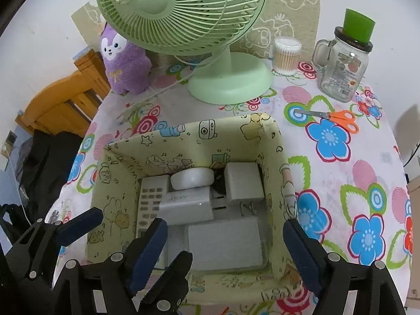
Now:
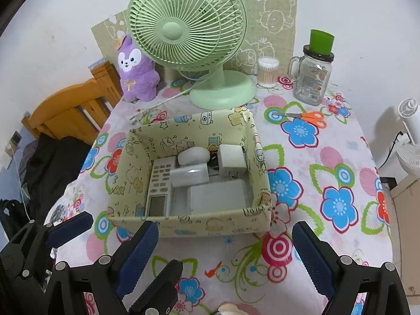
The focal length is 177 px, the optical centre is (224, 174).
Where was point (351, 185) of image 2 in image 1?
[383, 212]
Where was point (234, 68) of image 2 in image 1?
[243, 49]
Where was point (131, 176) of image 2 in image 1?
[110, 212]
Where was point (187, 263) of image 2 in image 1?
[189, 306]
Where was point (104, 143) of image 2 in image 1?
[90, 148]
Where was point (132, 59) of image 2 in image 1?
[116, 45]
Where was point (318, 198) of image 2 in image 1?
[346, 231]
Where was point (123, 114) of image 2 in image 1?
[111, 110]
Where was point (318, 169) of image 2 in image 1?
[349, 192]
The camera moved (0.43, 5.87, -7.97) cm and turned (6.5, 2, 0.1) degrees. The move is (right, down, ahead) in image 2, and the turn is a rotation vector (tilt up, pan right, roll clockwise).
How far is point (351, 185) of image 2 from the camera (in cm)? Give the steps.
In image 1: (383, 212)
Lens distortion: too large to triangulate
Depth ≈ 26.8 cm
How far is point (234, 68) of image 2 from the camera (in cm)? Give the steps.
In image 1: (243, 49)
Lens distortion: too large to triangulate
Depth ≈ 45.9 cm
